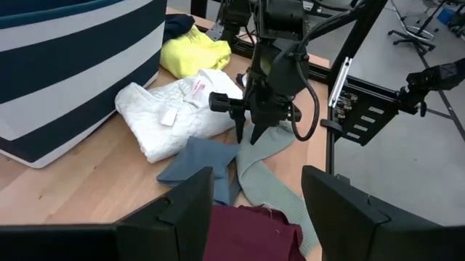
(1) If the robot picked up the maroon cloth @ (x=252, y=234) and carried it over to the white cloth @ (x=142, y=104), would it move up or down in the image?
1) up
2) down
Solution: 1)
(2) For the white cloth @ (x=142, y=104), the stationary target, which direction must the pale grey-green knit cloth @ (x=264, y=188) be moved horizontally in the image?
1) right
2) left
Solution: 2)
(3) To bring the white cloth @ (x=142, y=104) to the maroon cloth @ (x=252, y=234), is the motion to the right or to the left in the image?
1) right
2) left
Solution: 1)
(4) The pale grey-green knit cloth @ (x=264, y=188) is the goal: which vertical direction on screen gets the white cloth @ (x=142, y=104) there?
1) up
2) down
Solution: 2)
